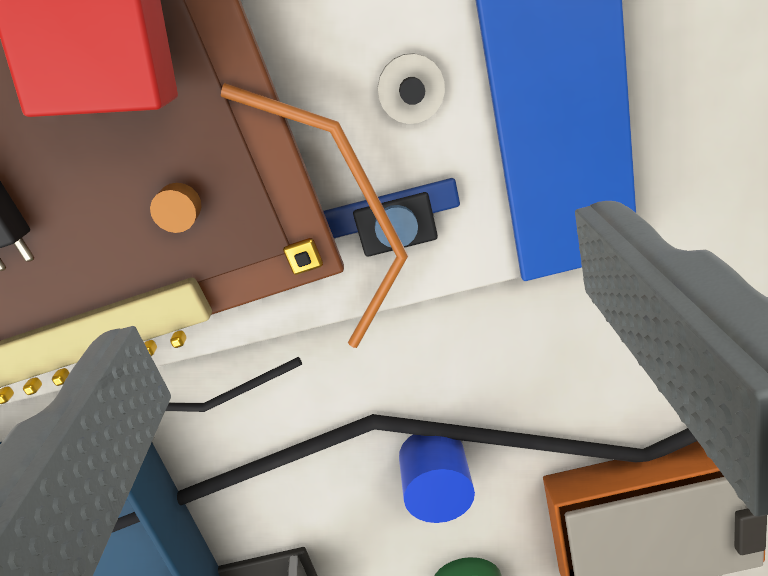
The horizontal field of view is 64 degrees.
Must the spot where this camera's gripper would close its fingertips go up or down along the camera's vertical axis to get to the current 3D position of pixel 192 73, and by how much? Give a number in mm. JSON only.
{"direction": "up", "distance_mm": 96}

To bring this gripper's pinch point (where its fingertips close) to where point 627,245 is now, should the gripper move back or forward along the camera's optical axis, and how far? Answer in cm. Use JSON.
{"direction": "back", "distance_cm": 3.0}

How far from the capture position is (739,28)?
0.994 ft

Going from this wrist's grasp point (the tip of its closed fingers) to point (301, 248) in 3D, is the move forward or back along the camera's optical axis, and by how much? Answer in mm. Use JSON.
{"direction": "forward", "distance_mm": 150}

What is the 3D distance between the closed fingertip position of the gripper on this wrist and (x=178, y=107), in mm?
168

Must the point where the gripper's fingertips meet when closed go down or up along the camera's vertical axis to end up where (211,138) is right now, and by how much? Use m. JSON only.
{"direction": "up", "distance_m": 0.071}

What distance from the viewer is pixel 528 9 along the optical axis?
0.28m

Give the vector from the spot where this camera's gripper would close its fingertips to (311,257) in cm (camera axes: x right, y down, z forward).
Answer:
(-3.0, -2.0, 15.2)

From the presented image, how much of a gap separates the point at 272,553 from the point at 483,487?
160mm

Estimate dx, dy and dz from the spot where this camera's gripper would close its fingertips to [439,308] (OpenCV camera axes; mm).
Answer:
(38, 7, 216)

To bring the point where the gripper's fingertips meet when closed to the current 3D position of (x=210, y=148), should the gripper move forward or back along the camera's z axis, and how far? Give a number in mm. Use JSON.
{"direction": "forward", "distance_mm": 128}

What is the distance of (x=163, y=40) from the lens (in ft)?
0.76

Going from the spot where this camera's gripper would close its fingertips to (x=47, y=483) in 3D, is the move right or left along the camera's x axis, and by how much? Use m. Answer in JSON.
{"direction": "left", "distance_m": 0.050}

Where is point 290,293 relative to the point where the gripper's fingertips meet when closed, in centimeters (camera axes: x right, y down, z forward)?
(-4.6, -0.2, 19.3)

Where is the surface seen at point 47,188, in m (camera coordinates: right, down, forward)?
(-0.153, -0.045, 0.278)

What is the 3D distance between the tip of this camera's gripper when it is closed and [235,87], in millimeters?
160

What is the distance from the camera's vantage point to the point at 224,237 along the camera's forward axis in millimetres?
293

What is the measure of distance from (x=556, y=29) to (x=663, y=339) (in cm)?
22.2

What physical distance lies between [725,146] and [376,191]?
18.9cm

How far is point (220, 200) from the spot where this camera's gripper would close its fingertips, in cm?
16.3
